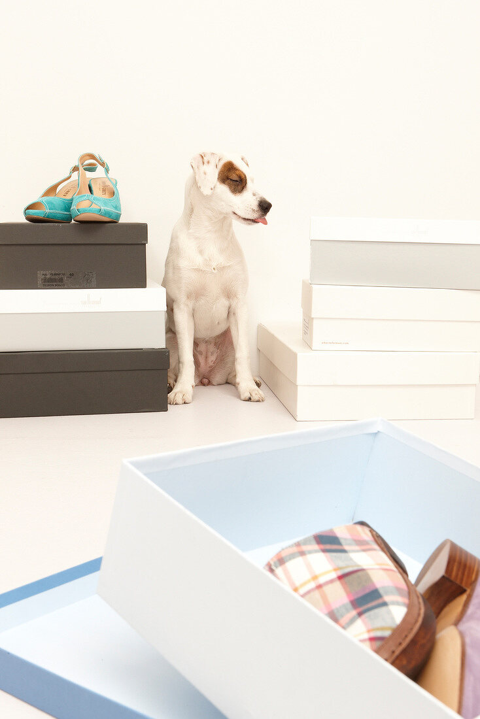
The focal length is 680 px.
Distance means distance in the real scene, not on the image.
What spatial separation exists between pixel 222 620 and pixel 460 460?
0.96 feet

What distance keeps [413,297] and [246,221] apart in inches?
18.6

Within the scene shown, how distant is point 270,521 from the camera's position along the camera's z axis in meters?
0.72

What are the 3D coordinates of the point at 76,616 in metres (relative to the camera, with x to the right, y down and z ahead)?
(-0.17, 0.27, 0.70)

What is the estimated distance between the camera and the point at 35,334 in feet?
5.60

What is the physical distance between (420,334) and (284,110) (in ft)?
3.04

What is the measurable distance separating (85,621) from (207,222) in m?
1.30

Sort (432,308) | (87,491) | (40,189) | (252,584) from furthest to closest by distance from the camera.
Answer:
(40,189), (432,308), (87,491), (252,584)

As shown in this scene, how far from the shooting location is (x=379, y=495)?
2.47ft

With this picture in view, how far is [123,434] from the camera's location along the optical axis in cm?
154

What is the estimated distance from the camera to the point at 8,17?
1965 millimetres

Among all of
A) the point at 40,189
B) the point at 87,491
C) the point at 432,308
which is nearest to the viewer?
the point at 87,491

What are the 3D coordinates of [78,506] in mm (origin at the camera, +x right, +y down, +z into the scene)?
(-264, 241, 1112)

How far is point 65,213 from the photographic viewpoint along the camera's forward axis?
1723mm

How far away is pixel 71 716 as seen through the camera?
594 mm

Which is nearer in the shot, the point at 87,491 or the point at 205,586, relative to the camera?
the point at 205,586

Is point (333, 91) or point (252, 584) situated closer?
point (252, 584)

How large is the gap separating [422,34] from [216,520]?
6.71ft

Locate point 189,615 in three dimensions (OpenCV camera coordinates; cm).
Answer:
(-4, 18, 48)

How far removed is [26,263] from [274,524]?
1.19m

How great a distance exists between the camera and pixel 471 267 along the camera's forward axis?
1.66 metres

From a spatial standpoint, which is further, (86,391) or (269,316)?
(269,316)

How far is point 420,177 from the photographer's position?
228cm
